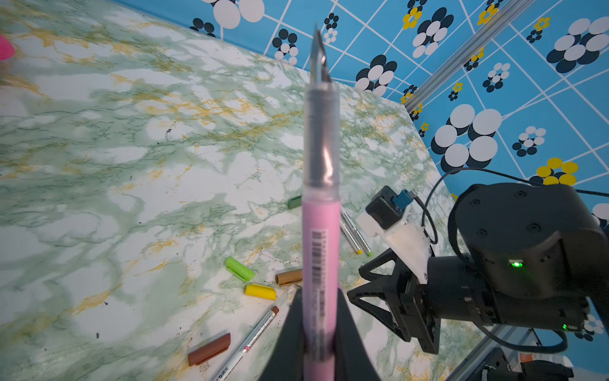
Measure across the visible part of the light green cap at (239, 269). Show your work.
True size ≈ 4.1 cm
Edges: (225, 260), (251, 278)
Size in the image = √((251 − 225)² + (278 − 260)²) = 32 px
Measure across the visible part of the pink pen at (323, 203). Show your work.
True size ≈ 1.1 cm
Edges: (302, 203), (340, 203)
Size in the image = 340 − 302 = 38 px
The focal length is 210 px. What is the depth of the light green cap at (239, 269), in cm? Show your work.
Depth = focal length × true size ÷ size in the image = 210 × 4.1 ÷ 32 = 26.9 cm
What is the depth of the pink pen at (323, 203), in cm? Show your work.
Depth = focal length × true size ÷ size in the image = 210 × 1.1 ÷ 38 = 6.1 cm
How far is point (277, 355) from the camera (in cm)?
6.0
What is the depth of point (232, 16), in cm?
48.0
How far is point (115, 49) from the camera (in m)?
0.340
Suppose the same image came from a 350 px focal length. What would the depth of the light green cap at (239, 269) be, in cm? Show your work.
Depth = focal length × true size ÷ size in the image = 350 × 4.1 ÷ 32 = 44.8 cm
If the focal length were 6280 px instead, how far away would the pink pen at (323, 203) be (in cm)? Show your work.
Depth = focal length × true size ÷ size in the image = 6280 × 1.1 ÷ 38 = 181.8 cm
